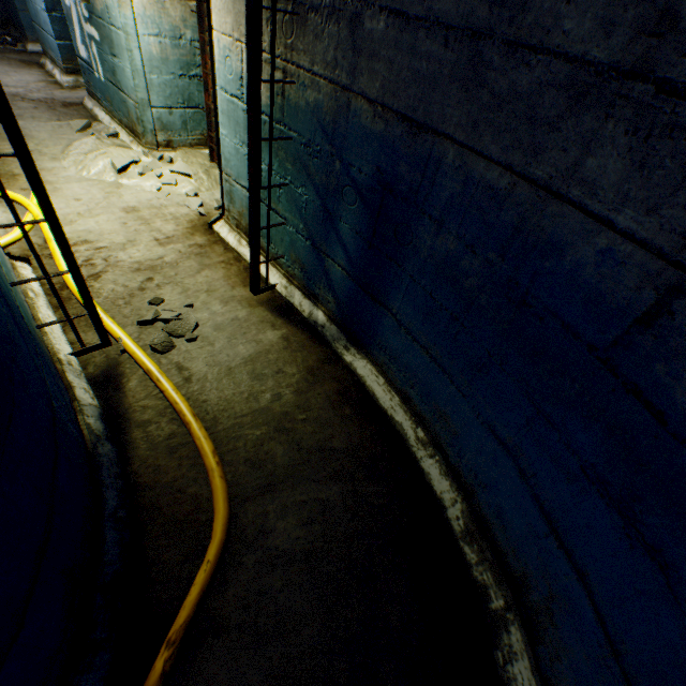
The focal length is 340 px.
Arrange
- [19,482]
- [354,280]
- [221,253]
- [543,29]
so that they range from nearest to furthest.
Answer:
[19,482] < [543,29] < [354,280] < [221,253]

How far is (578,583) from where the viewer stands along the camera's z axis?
128 centimetres

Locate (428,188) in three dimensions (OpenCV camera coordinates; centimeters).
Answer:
(41, -75, 165)

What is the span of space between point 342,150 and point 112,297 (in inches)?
80.9

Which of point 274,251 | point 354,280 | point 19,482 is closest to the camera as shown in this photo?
point 19,482

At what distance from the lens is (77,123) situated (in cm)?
464

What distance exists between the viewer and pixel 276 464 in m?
1.98

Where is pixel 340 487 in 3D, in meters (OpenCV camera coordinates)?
(-0.02, 0.82, 1.96)

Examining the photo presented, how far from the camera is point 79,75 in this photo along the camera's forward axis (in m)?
5.89

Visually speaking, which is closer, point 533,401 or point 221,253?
point 533,401

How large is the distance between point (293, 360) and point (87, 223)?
2529 millimetres

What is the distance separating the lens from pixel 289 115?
2.21m

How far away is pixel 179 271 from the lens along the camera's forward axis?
3018 millimetres

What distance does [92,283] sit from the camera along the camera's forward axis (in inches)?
107

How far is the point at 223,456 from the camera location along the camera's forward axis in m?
1.96

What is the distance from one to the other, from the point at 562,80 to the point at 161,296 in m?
2.77

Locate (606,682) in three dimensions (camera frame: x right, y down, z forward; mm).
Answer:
(877, 1131, 1144)

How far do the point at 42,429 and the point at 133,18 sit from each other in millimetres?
4377

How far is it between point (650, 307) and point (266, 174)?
2524 mm

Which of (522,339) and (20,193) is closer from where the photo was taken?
(522,339)

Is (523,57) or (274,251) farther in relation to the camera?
(274,251)

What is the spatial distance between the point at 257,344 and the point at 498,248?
5.86ft

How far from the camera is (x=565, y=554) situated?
1323mm
